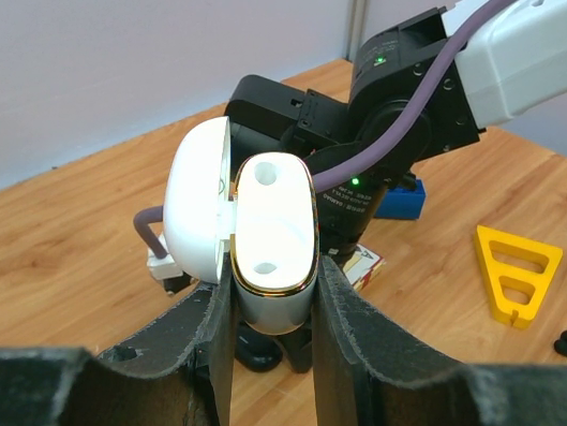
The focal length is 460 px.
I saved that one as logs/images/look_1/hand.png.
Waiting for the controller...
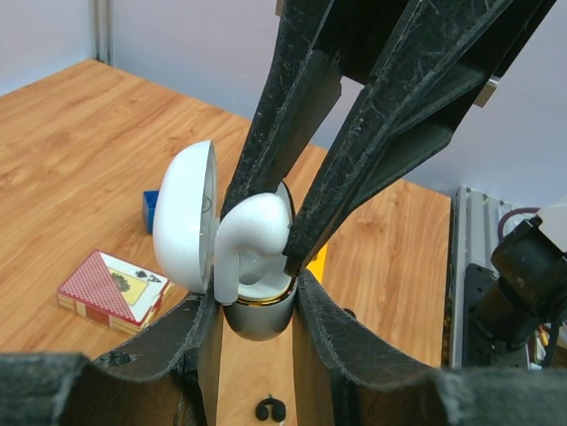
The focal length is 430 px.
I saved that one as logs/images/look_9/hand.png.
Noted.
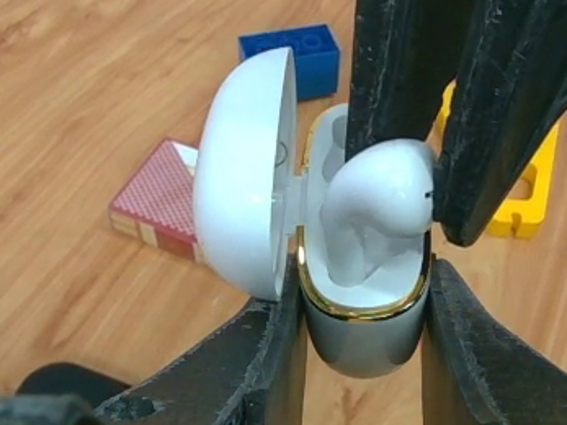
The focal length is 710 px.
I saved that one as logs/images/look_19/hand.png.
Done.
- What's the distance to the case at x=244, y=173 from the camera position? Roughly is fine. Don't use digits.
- Eleven centimetres
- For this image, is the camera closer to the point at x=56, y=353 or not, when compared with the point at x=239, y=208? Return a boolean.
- False
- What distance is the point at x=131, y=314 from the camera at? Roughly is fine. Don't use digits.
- Forty centimetres
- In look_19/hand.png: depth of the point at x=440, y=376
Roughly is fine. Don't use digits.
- Ten centimetres
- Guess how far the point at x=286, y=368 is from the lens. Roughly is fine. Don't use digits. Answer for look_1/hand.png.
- Forty-two centimetres
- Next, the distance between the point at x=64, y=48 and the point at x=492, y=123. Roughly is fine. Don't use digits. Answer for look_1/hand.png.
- Fifty-four centimetres
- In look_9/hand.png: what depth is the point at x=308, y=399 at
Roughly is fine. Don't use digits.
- Nine centimetres
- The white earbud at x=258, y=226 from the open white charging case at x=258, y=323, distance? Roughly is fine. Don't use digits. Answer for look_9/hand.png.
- Three centimetres
